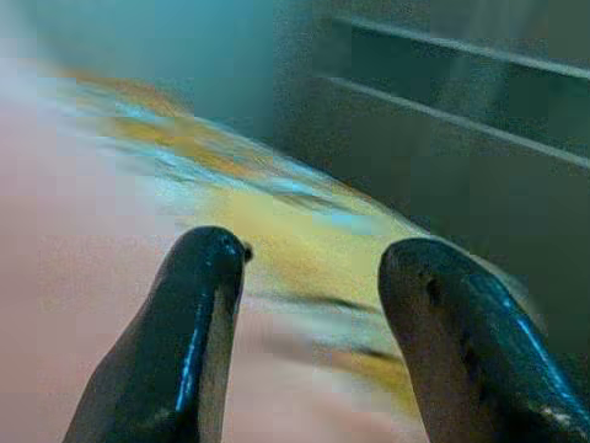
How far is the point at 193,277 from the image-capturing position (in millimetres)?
77

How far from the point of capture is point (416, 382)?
92 millimetres

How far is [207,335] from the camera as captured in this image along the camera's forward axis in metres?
0.066

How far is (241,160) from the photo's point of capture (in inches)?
32.97

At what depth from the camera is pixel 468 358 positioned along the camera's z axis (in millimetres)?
67

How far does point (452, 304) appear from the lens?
7.5cm

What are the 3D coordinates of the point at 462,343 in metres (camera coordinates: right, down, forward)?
(0.023, 0.017, 0.069)

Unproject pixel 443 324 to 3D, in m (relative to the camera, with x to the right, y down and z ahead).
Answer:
(0.022, 0.015, 0.075)

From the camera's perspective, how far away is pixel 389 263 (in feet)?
0.334

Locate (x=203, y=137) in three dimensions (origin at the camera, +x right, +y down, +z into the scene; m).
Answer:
(-0.161, -0.147, 0.866)

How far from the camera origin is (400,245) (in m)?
0.101

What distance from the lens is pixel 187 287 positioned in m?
0.073
